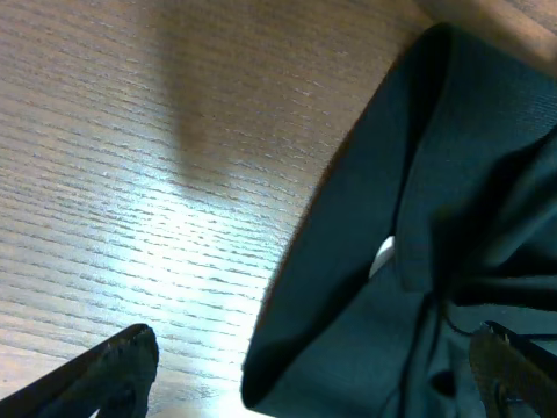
For this image, determine the depth of the spot at (232, 372).
Answer:
The camera is 186 mm from the spot at (232, 372).
Is the spot at (45, 48) farther from the camera than the spot at (503, 281)?
Answer:
no
For this image, determine the depth of the spot at (17, 149).
Answer:
148 mm.
